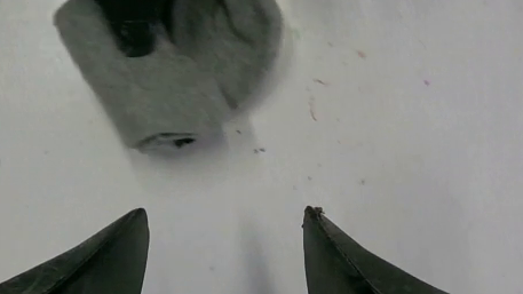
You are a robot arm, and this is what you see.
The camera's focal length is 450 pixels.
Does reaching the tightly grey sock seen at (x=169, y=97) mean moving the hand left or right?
Left
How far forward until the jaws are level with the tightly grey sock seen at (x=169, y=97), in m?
About 0.077 meters
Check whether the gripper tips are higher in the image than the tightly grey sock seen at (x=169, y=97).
No
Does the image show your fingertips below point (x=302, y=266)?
No
